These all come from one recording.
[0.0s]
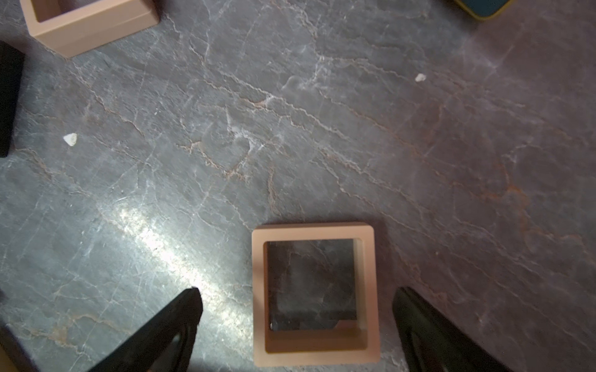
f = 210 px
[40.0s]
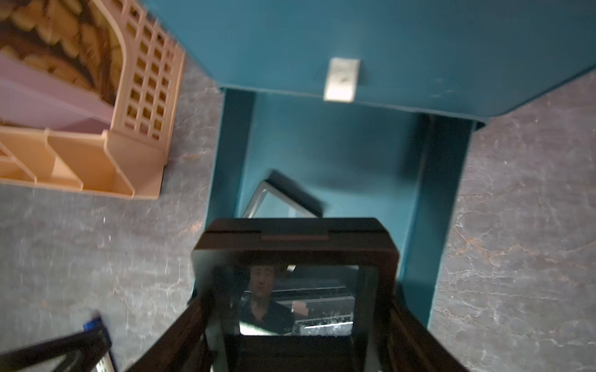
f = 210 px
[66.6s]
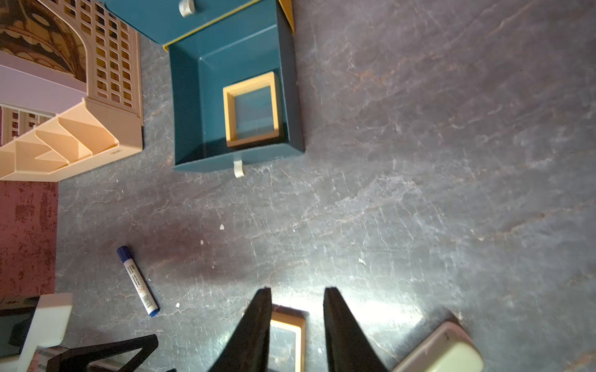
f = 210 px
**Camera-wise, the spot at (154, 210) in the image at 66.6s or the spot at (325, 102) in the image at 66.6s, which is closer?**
The spot at (325, 102) in the image at 66.6s.

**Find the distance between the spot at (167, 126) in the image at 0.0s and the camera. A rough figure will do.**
About 14 centimetres.

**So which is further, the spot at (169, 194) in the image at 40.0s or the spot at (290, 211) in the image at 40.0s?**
The spot at (169, 194) in the image at 40.0s.

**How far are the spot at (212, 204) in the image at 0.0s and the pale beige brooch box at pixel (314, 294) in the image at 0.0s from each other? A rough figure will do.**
About 9 centimetres.

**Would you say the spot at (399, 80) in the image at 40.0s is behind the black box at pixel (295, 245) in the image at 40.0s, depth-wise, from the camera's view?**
Yes.

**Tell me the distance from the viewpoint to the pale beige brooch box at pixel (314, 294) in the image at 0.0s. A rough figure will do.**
About 13 centimetres.

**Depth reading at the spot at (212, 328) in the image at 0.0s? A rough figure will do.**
About 13 centimetres.

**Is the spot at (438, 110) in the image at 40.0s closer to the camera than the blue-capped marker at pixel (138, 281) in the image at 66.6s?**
Yes.

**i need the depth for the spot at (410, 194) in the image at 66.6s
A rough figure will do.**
About 25 centimetres.

